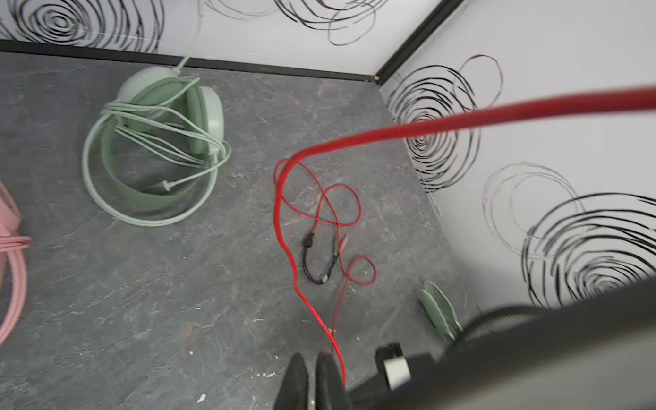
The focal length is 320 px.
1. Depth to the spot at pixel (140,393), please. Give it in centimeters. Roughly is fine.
39 centimeters
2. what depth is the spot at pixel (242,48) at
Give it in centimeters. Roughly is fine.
66 centimeters
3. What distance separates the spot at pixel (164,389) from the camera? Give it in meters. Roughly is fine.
0.40 meters
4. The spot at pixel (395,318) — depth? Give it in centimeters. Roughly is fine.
64 centimeters
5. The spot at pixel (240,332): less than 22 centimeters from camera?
no
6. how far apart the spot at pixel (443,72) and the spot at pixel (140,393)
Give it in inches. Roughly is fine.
34 inches
